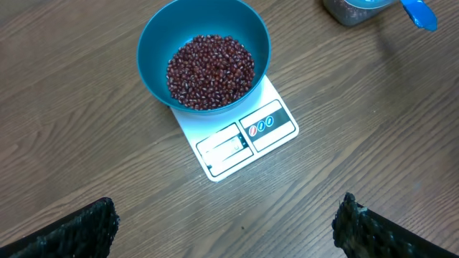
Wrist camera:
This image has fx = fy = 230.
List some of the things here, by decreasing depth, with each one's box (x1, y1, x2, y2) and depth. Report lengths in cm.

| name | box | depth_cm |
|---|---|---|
| white digital kitchen scale | [172, 76, 299, 182] | 34.0 |
| blue plastic bowl | [137, 0, 271, 115] | 32.9 |
| dark red bean | [166, 35, 255, 110] | 32.7 |

